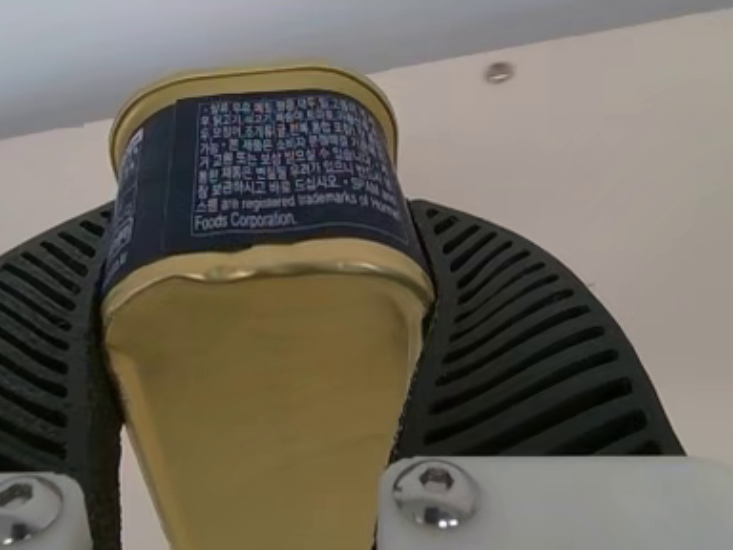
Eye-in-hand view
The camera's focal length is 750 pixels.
**Question:** which is deeper the can @ column 266, row 394 or pixel column 52, row 25
**Answer:** pixel column 52, row 25

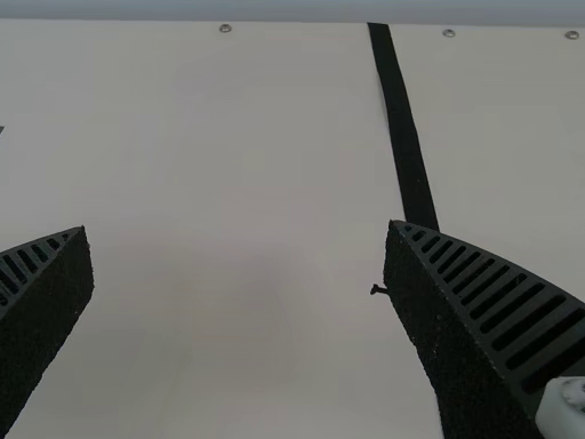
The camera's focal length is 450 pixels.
**Question:** which is deeper pixel column 237, row 249 or the long black strip @ column 401, row 127
**Answer:** long black strip @ column 401, row 127

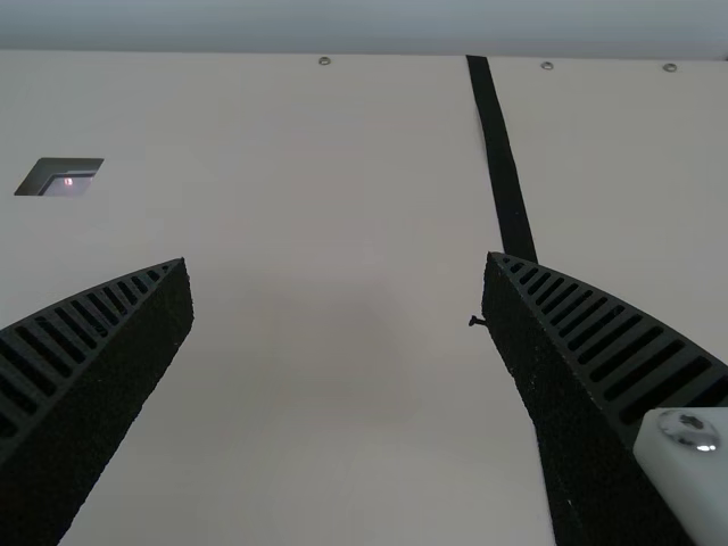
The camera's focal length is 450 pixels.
**Question:** which is deeper pixel column 135, row 265 or the black strip @ column 503, row 164
**Answer:** black strip @ column 503, row 164

